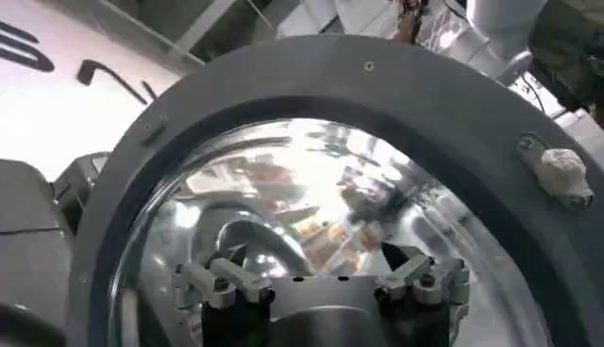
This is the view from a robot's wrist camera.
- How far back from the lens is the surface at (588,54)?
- Depth: 39.5 in.
